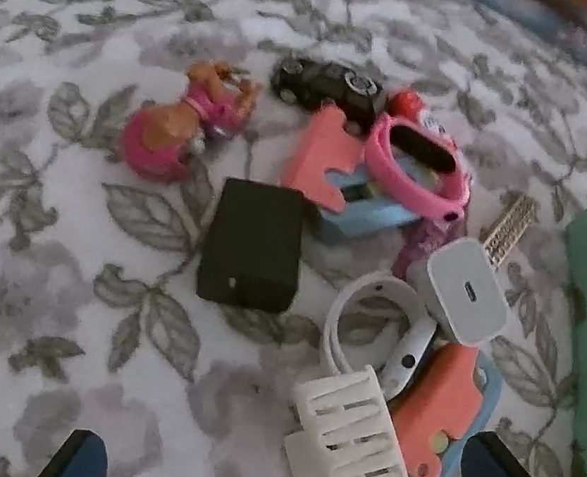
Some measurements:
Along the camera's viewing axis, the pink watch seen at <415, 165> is 23.6 cm out.
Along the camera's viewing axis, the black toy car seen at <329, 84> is 24.2 cm out.
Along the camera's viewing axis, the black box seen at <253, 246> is 17.8 cm out.
